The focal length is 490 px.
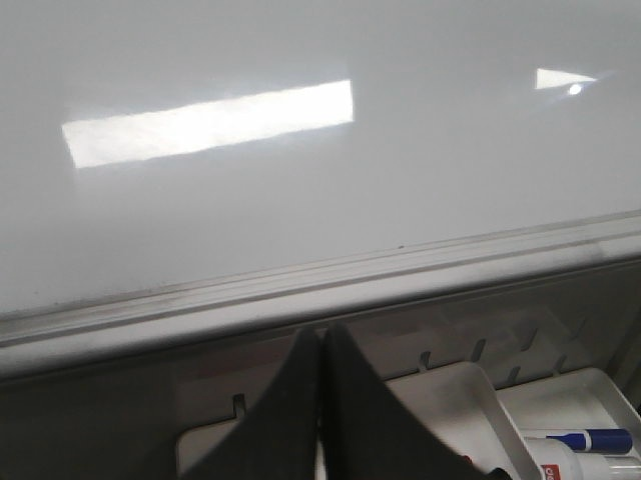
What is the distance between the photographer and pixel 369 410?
0.078 meters

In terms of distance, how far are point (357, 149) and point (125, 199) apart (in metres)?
0.131

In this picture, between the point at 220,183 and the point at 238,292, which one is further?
the point at 220,183

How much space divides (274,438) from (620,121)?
37.3 centimetres

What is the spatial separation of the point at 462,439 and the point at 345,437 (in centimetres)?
30.5

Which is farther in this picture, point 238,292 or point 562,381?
point 562,381

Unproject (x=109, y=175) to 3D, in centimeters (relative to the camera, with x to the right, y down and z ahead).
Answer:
(-10.9, -2.7, 24.9)

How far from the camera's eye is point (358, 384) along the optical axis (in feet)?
0.282

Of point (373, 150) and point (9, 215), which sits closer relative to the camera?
point (9, 215)

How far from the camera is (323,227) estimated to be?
9.77 inches

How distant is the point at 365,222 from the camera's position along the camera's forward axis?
0.254 metres

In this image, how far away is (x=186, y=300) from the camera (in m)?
0.208

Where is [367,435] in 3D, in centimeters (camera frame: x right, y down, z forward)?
(0.6, 3.0, 7.1)

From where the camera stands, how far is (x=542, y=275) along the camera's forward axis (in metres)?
0.252

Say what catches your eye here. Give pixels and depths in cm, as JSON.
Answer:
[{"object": "white tray", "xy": [561, 421], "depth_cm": 37.7}, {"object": "blue-capped marker", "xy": [586, 440], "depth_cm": 35.6}]

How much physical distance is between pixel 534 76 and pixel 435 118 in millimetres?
105

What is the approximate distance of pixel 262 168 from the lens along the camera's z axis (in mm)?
270

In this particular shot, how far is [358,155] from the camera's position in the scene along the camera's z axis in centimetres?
28.8
